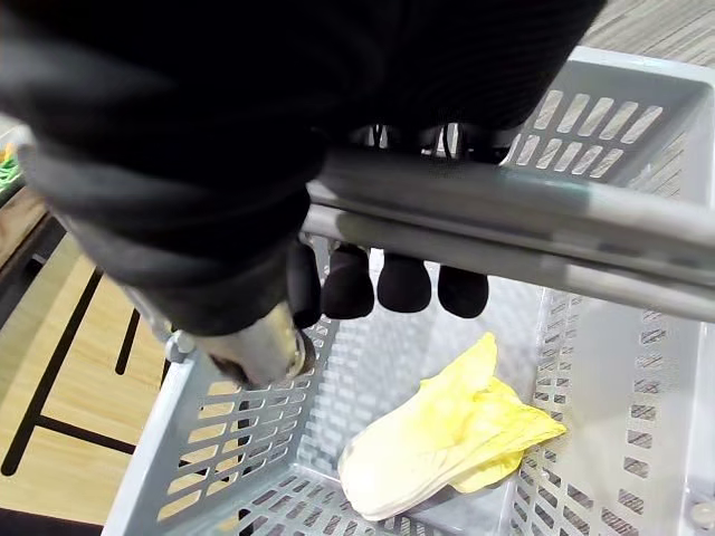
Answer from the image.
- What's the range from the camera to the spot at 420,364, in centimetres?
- I'd say 34.1 cm.
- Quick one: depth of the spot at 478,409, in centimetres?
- I'd estimate 28.7 cm.
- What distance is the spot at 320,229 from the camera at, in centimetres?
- 10.4 cm.
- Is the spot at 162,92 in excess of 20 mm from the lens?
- yes
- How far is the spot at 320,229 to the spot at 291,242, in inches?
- They're about 1.5 in apart.
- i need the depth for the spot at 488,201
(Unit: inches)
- That's 3.2 in.
